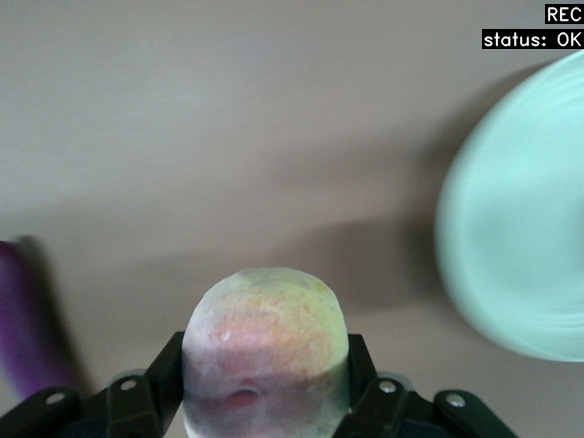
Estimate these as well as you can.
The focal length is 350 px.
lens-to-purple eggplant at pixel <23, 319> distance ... 0.289 m
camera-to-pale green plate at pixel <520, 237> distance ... 0.256 m
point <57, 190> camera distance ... 0.275 m
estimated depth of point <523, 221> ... 0.253 m
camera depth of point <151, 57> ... 0.247 m
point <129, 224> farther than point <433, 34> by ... 0.045 m
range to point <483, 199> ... 0.248 m
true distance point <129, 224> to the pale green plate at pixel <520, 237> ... 0.298 m
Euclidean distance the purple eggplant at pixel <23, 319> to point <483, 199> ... 0.373 m
